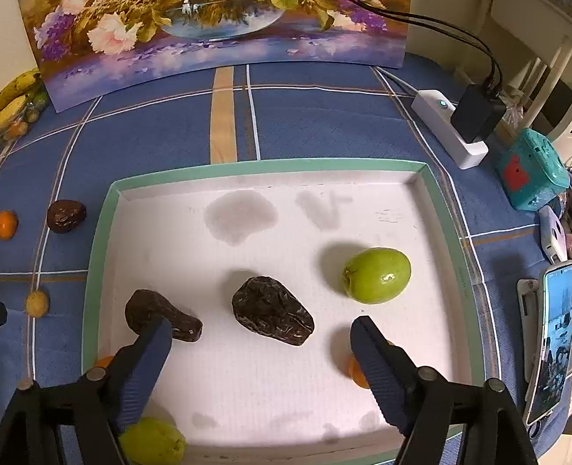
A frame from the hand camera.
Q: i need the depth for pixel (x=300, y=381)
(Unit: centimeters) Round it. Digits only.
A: 17
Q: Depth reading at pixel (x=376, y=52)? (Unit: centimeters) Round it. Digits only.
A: 33
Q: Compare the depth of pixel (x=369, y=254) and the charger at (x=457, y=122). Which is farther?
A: charger at (x=457, y=122)
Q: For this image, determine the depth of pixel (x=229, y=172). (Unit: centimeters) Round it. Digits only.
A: 22
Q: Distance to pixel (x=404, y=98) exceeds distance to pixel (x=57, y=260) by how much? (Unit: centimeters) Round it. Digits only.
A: 13
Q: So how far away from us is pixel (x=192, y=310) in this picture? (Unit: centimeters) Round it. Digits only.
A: 18
